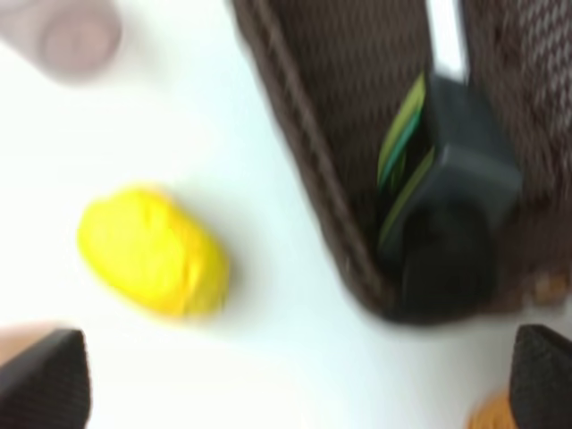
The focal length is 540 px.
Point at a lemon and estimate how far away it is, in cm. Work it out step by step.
Pixel: (147, 249)
Edge pixels: (94, 203), (218, 308)
Size in pixels = √((218 - 94)² + (308 - 203)²) = 162 px
Physical size ≈ 7.9 cm
Depth = focal length · physical size / size in pixels = 540 · 7.9 / 162 = 26.3 cm
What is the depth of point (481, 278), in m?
0.191
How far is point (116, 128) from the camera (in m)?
0.314
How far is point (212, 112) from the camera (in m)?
0.317
